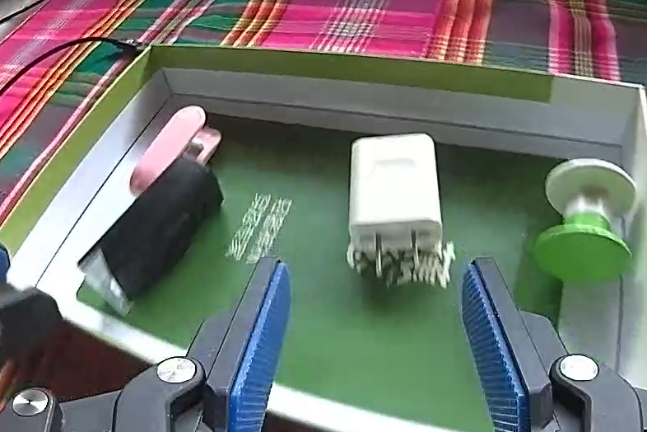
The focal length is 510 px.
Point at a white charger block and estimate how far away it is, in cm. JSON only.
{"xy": [395, 211], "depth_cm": 17.5}
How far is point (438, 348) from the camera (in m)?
0.16
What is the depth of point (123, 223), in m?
0.18
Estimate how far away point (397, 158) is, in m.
0.19
